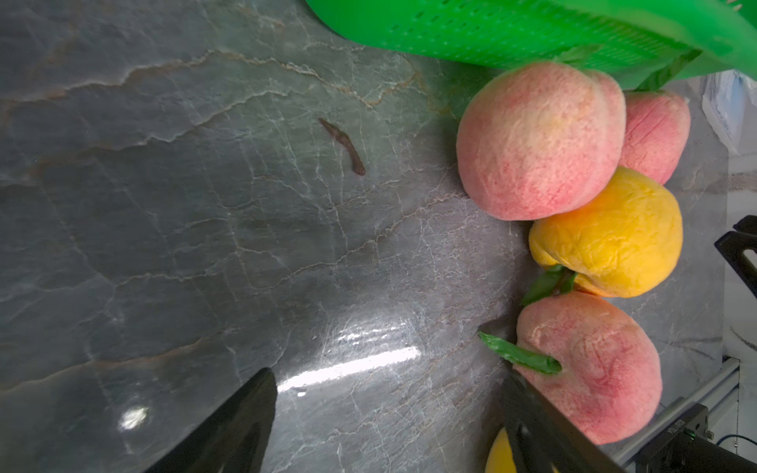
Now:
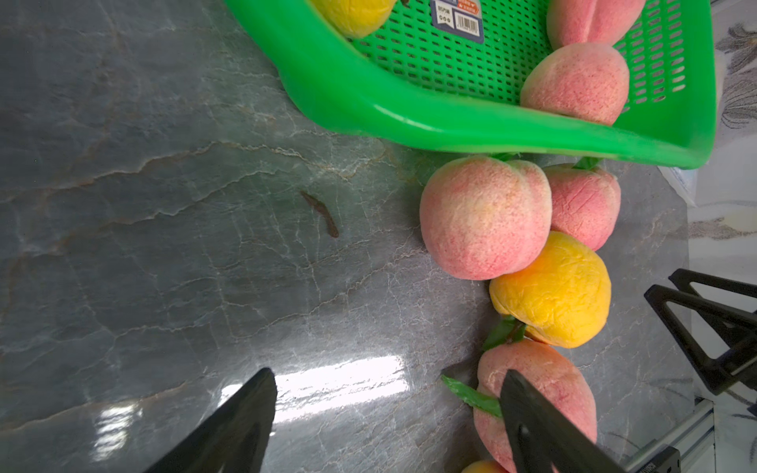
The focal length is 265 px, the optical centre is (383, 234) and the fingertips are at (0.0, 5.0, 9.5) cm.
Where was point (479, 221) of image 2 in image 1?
[544, 139]
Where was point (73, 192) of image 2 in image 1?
[40, 106]
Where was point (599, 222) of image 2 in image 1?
[666, 153]
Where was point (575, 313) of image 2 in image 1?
[644, 254]
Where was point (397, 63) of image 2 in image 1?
out of view
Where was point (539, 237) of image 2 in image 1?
[611, 161]
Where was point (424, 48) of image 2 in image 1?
out of view
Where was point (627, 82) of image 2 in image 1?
out of view
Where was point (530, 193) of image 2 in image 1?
[605, 104]
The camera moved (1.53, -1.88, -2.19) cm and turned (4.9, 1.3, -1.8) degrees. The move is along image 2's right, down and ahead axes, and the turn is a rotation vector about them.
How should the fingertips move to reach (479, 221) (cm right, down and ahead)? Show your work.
Same point in image 1: (544, 139)
Lens distortion: small
Corrected for the turn = (544, 139) rotated by (-4.9, -1.3, 1.8) degrees = (534, 170)
Parallax in x = 534 - 479 = 55 px
Pixels from centre = 534 - 383 = 151 px
Depth = (focal length · move right - pixels from centre · move ahead) / parallax = (265 · 1.53 - 151 · (-2.19)) / 55 = (405.45 - (-330.69)) / 55 = 736.14 / 55 = 13.4 cm
Right of the camera = (x - centre x) · depth / focal length = (479 - 383) · 13.4 / 265 = 4.9 cm
Down from the camera = (y - centre y) · depth / focal length = (221 - 234) · 13.4 / 265 = -0.7 cm
Offset = (right, down, depth) - fingertips = (4.9, -0.7, 13.4) - (0.0, 5.0, 9.5) = (4.9, -5.7, 3.9) cm
Would the fingertips close on that exact spot? no
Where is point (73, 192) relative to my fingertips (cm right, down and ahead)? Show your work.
Same point in image 1: (40, 106)
Lens distortion: small
Corrected for the turn = (40, 106) rotated by (-4.9, -1.3, 1.8) degrees = (41, 119)
Parallax in y = 119 - 192 = -73 px
Pixels from centre = 119 - 234 = -115 px
Depth = (focal length · move down - pixels from centre · move ahead) / parallax = (265 · (-1.88) - (-115) · (-2.19)) / (-73) = (-498.2 - 251.85) / (-73) = -750.05 / (-73) = 10.3 cm
Right of the camera = (x - centre x) · depth / focal length = (73 - 383) · 10.3 / 265 = -12.0 cm
Down from the camera = (y - centre y) · depth / focal length = (192 - 234) · 10.3 / 265 = -1.6 cm
Offset = (right, down, depth) - fingertips = (-12.0, -1.6, 10.3) - (0.0, 5.0, 9.5) = (-12.0, -6.6, 0.8) cm
Would the fingertips close on that exact spot? no
